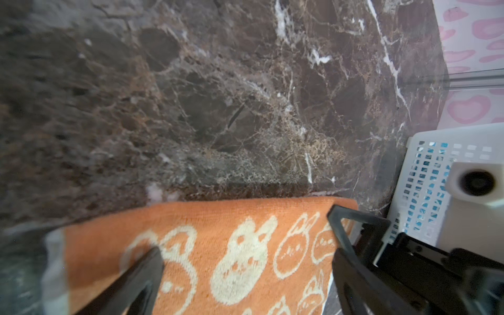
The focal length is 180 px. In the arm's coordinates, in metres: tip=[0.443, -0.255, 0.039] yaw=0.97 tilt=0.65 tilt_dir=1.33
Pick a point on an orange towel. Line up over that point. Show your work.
Orange towel: at (247, 254)
Spot straight below the gripper: (221, 234)
Gap right in the picture ≈ 0.021 m
Gap up in the picture ≈ -0.025 m
Picture right, in the arm's axes = (cos(yaw), sin(yaw)) = (cos(0.97), sin(0.97)) = (0.565, 0.825)
Picture up, in the arm's axes = (-sin(yaw), cos(yaw)) = (-0.825, 0.565)
Move = gap right × picture right + gap up × picture up = 0.021 × (0.565, 0.825) + (-0.025) × (-0.825, 0.565) = (0.032, 0.003) m
Goal = tip + move = (0.443, -0.255) + (0.032, 0.003) = (0.475, -0.252) m
Distance to move = √(0.032² + 0.003²) = 0.032 m
Lined up before moving (within 0.02 m)? 0.032 ≥ 0.02, so no
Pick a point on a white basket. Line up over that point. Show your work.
White basket: at (426, 175)
Spot straight below the gripper: (221, 234)
Gap right in the picture ≈ 0.360 m
Gap up in the picture ≈ -0.027 m (as if seen from straight overhead; perspective puts the point's pixel above the landing spot)
Picture right, in the arm's axes = (cos(yaw), sin(yaw)) = (cos(0.97), sin(0.97)) = (0.565, 0.825)
Picture up, in the arm's axes = (-sin(yaw), cos(yaw)) = (-0.825, 0.565)
Move = gap right × picture right + gap up × picture up = 0.360 × (0.565, 0.825) + (-0.027) × (-0.825, 0.565) = (0.226, 0.282) m
Goal = tip + move = (0.443, -0.255) + (0.226, 0.282) = (0.669, 0.027) m
Distance to move = √(0.226² + 0.282²) = 0.361 m
Lined up before moving (within 0.02 m)? 0.361 ≥ 0.02, so no
